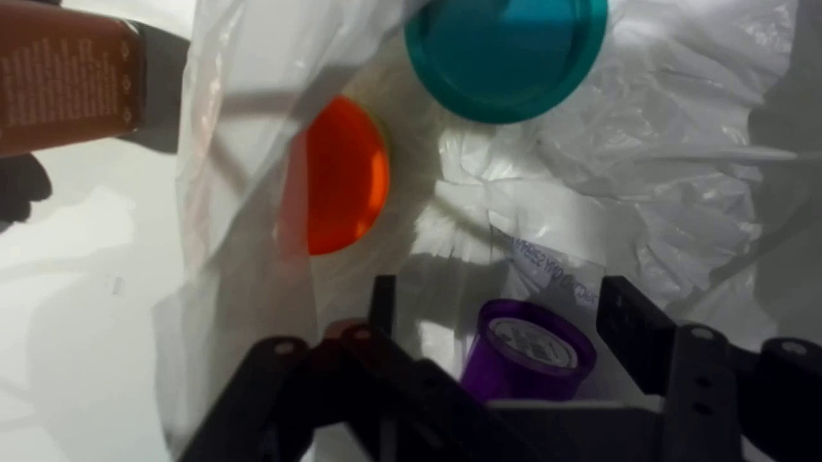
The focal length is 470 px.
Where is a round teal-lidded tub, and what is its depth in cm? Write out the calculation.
Location: (507, 58)
Opposite edges: (410, 62), (594, 62)
Apparent size = 594 - 410 = 184 px
True size ≈ 4.7 cm
Depth = focal length * true size / apparent size = 470 * 4.7 / 184 = 12.0 cm
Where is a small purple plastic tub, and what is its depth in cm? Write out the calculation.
Location: (498, 378)
Opposite edges: (473, 343), (588, 375)
Apparent size = sqrt((588 - 473)^2 + (375 - 343)^2) = 119 px
True size ≈ 4.4 cm
Depth = focal length * true size / apparent size = 470 * 4.4 / 119 = 17.4 cm
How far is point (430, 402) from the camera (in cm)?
8.8
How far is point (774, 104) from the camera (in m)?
0.165
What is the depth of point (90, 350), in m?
0.236
